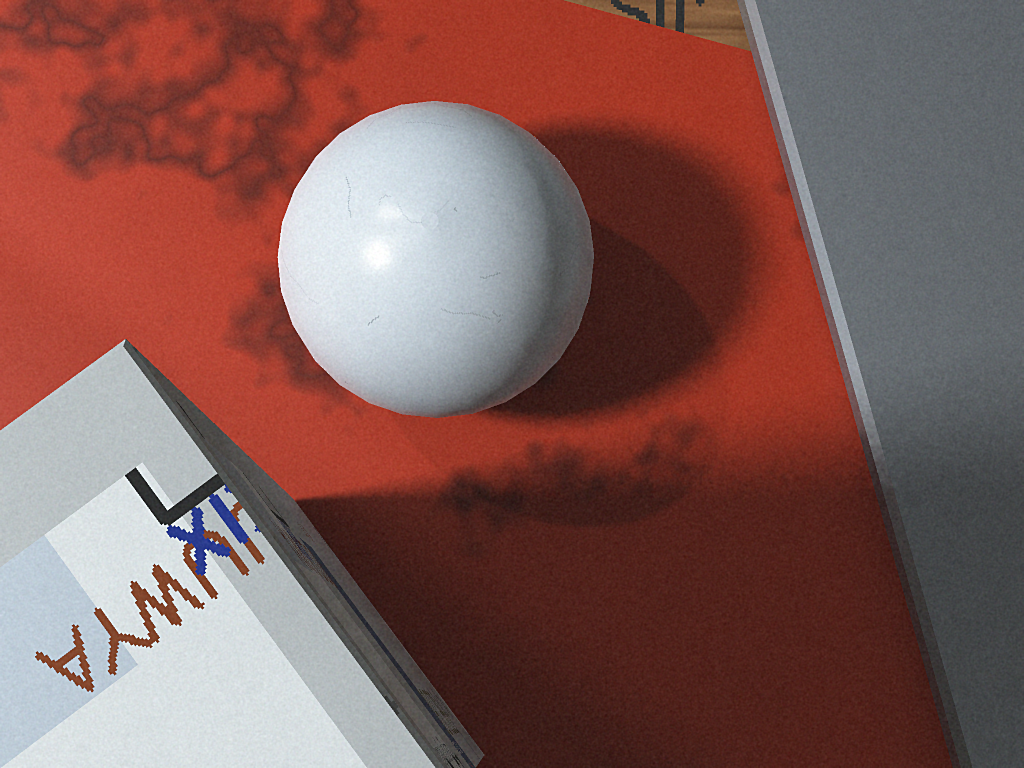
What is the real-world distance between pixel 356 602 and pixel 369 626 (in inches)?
0.87

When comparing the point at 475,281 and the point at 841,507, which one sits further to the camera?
the point at 841,507

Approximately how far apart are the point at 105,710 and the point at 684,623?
213 millimetres

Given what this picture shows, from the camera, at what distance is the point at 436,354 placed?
0.385m

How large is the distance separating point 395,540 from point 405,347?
66 mm

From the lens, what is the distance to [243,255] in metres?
0.446

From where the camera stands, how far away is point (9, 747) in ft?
0.782

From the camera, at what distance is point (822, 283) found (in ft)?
1.432

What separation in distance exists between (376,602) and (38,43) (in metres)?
0.153

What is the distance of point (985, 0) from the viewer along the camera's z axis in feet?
1.455

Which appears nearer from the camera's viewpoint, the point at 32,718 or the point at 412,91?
the point at 32,718

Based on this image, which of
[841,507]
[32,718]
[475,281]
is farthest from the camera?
[841,507]

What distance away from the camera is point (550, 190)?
1.287ft

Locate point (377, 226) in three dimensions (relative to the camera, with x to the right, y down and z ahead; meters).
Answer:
(-0.026, -0.031, 0.380)

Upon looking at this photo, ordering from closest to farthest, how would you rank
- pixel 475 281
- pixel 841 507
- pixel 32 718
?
pixel 32 718, pixel 475 281, pixel 841 507

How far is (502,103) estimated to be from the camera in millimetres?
452

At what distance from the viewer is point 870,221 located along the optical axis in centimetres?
43.5

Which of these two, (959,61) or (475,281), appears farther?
(959,61)

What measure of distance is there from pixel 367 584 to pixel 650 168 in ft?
0.380

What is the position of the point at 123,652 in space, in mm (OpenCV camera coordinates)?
(-48, 33, 240)

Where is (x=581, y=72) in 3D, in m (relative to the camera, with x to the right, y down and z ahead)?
(0.016, -0.073, 0.453)

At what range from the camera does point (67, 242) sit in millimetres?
447

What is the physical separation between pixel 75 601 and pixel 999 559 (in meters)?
0.242
